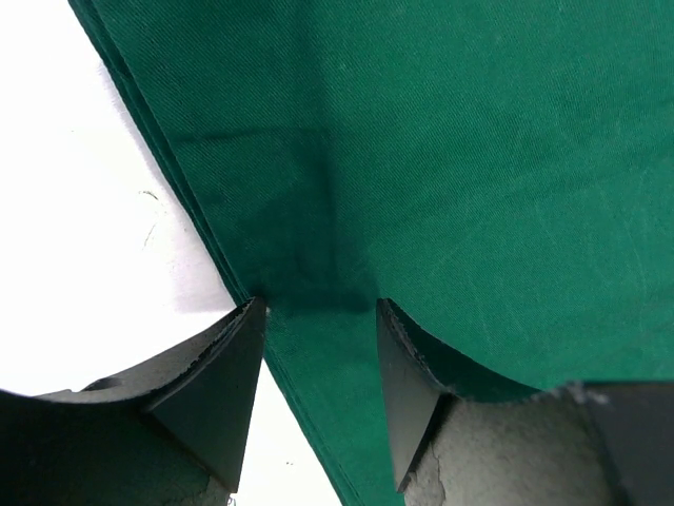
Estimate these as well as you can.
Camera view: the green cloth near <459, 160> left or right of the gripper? right
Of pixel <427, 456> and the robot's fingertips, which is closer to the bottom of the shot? pixel <427, 456>
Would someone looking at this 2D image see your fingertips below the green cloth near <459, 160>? yes
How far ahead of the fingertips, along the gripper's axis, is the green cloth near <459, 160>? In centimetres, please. 3.5 centimetres
